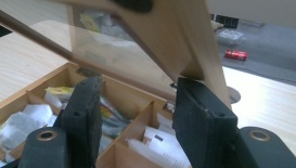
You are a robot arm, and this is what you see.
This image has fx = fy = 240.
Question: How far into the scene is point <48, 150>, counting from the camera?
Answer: Around 60 mm

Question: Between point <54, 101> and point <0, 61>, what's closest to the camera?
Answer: Point <54, 101>

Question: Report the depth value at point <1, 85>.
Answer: Around 403 mm

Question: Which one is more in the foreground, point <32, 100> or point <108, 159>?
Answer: Point <108, 159>

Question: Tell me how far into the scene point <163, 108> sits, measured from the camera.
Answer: Around 262 mm

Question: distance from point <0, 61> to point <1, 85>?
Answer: Around 95 mm

